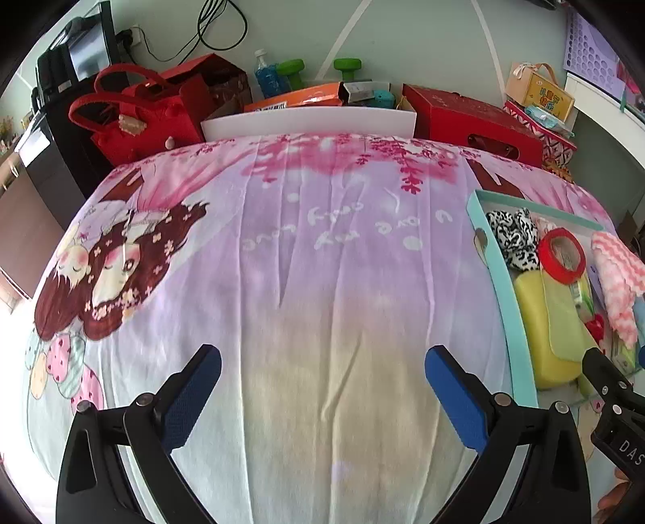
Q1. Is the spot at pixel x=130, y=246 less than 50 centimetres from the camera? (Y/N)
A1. Y

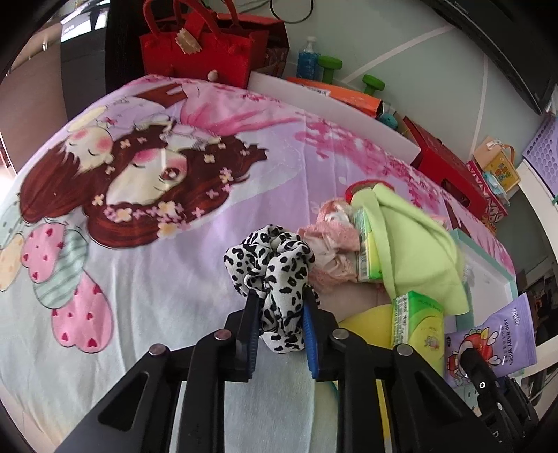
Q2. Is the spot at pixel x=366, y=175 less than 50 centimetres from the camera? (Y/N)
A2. Y

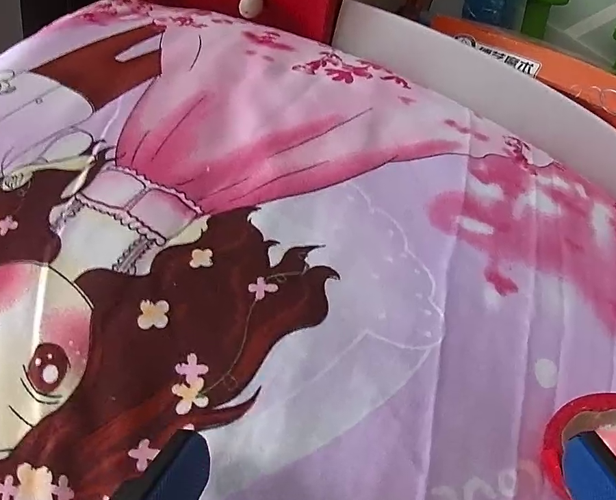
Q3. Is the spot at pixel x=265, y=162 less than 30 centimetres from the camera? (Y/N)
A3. Y

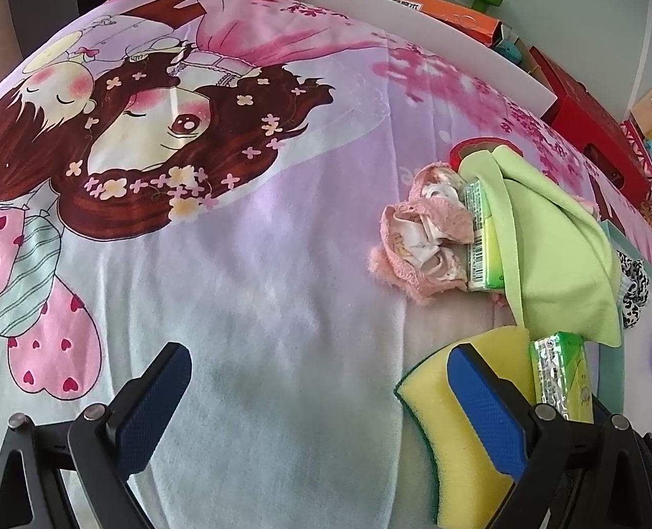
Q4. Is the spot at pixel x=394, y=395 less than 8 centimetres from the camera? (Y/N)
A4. N

